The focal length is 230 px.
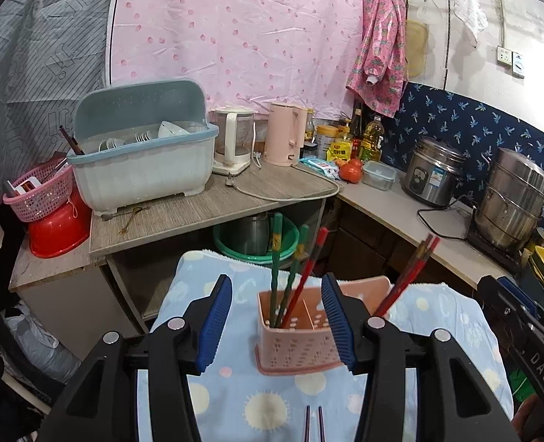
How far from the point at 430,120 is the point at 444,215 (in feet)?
1.676

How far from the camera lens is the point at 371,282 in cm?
29.9

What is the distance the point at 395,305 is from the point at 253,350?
11.66 inches

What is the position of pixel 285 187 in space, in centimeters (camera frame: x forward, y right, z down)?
(73.4, 4.1, -10.7)

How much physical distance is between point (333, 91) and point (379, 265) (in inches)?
35.11

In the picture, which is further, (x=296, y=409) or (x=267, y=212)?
(x=267, y=212)

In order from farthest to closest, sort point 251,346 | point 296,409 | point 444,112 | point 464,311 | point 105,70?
point 444,112 → point 105,70 → point 464,311 → point 251,346 → point 296,409

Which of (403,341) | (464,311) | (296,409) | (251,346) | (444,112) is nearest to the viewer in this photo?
(403,341)

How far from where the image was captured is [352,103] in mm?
1096

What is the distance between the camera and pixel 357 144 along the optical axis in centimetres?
105.7

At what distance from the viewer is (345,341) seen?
75 millimetres

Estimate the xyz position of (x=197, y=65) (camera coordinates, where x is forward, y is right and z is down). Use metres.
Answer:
(0.616, -0.251, -0.514)

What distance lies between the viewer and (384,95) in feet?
3.295

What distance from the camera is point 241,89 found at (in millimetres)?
782

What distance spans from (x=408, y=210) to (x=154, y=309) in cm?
96.7

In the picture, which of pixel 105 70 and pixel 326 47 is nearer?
pixel 105 70

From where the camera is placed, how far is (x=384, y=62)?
826 mm

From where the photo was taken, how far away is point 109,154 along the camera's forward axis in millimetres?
401

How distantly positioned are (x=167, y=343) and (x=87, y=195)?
21.93 inches

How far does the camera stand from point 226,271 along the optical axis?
45.8 cm

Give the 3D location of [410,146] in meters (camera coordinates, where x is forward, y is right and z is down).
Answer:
(1.067, 0.760, -0.410)

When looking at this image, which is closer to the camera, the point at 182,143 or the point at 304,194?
the point at 182,143

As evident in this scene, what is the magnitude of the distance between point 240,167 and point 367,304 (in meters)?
0.611
